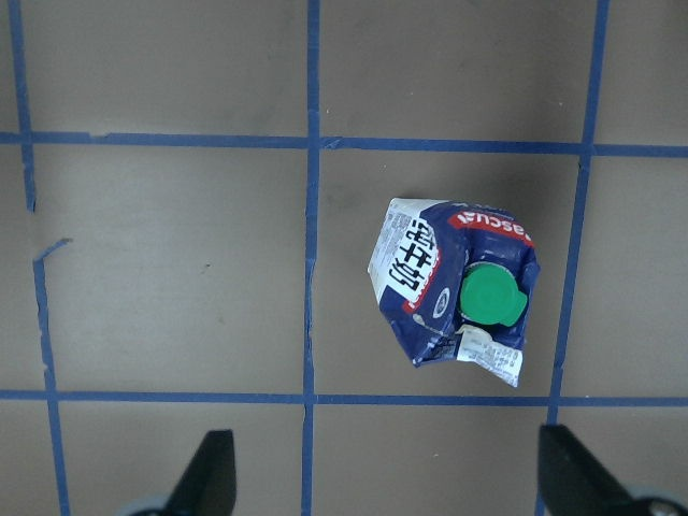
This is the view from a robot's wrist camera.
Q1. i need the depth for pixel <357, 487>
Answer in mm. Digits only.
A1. 499

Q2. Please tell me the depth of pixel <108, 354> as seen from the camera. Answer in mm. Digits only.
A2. 464

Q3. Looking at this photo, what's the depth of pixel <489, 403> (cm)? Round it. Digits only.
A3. 48

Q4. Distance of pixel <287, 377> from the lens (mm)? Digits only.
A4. 472

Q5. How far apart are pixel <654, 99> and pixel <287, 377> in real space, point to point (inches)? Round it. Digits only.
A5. 16

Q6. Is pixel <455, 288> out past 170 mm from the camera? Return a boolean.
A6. true

